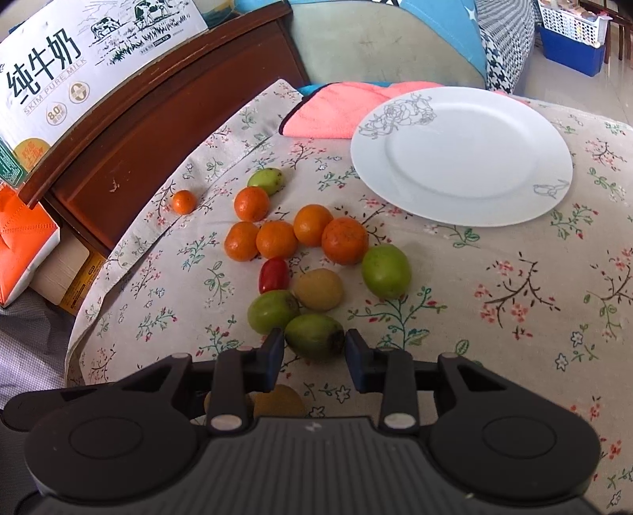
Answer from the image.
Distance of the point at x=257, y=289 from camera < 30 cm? Yes
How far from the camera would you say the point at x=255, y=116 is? Roughly 38.6 cm
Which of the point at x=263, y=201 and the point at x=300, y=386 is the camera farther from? The point at x=263, y=201
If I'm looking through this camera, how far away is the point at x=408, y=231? Roughly 19.9 cm
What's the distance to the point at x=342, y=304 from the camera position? Roughly 18.7 cm
